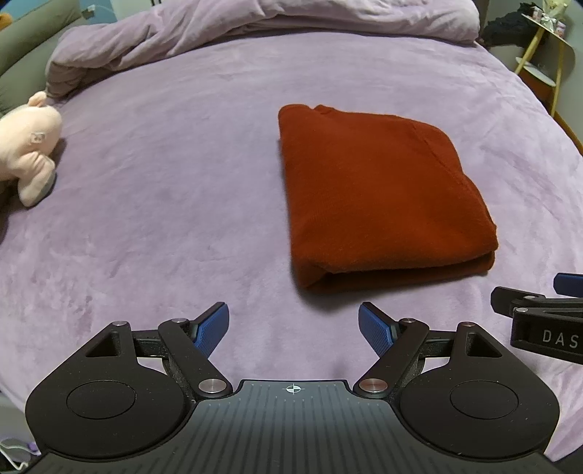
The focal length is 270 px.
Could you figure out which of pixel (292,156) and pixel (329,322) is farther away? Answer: Pixel (292,156)
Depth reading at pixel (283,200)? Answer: 32.4 centimeters
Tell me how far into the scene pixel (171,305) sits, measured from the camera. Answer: 26.3 centimeters
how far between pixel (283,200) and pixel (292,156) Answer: 5.5 centimeters
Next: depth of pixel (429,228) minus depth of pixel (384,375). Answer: 16.9 centimeters
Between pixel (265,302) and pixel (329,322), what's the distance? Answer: 6.5 centimeters
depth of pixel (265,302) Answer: 26.2 centimeters
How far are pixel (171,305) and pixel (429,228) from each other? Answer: 26.8 centimeters
